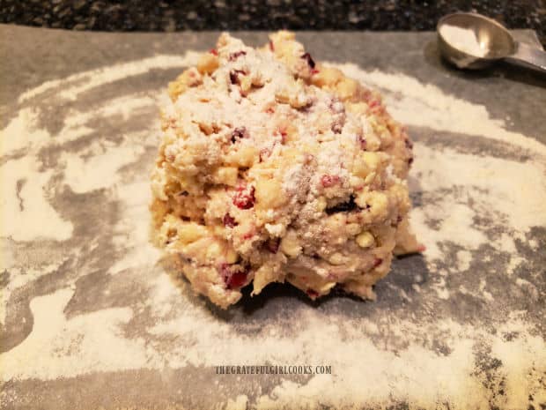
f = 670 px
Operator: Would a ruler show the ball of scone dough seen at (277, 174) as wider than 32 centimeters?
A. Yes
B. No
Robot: B. No
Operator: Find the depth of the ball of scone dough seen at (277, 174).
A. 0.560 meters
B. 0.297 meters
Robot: B. 0.297 meters
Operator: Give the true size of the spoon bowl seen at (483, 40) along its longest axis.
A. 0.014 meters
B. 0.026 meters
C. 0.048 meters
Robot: C. 0.048 meters
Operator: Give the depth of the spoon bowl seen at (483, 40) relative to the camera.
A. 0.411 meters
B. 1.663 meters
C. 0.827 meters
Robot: A. 0.411 meters
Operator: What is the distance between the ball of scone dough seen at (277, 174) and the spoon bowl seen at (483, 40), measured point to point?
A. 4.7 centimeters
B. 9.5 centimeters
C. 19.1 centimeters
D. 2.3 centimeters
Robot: C. 19.1 centimeters
